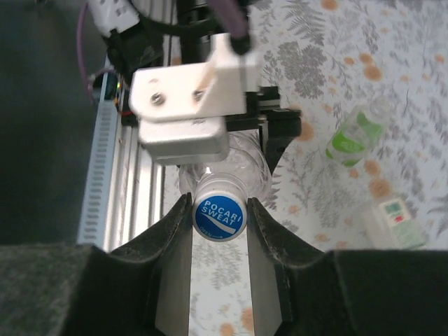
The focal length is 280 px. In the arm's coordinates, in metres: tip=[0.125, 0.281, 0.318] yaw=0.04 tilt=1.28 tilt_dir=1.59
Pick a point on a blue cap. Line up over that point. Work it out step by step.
Blue cap: at (219, 213)
Spot straight below the gripper: (222, 202)
Offset right in the image ~ -0.003 m
Offset up in the image ~ -0.013 m
Image right, in the arm's axes = (cos(yaw), sin(yaw)) = (cos(0.04), sin(0.04)) = (0.999, 0.040)
Image up, in the arm's axes = (-sin(yaw), cos(yaw)) = (-0.040, 0.999)
Move = offset right * image right + offset up * image up = -0.003 * (0.999, 0.040) + (-0.013) * (-0.040, 0.999) = (-0.002, -0.013) m
Target = tip + move = (0.125, 0.281) + (-0.002, -0.013) = (0.123, 0.268) m
Length of the move = sqrt((-0.002)**2 + (-0.013)**2) = 0.013 m
Already lined up (within 0.02 m)? 0.013 < 0.02, so yes
